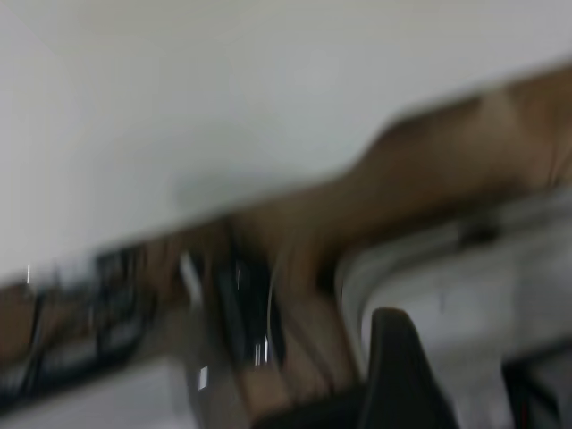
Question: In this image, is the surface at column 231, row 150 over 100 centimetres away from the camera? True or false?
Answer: false

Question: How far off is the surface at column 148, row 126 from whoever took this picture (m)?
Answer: 0.390 metres

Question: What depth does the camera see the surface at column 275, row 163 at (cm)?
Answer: 40.0 centimetres

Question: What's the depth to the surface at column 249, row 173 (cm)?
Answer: 39.9 centimetres

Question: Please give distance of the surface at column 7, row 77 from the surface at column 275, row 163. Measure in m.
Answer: 0.193 metres

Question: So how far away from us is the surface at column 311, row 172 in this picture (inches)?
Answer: 15.8 inches

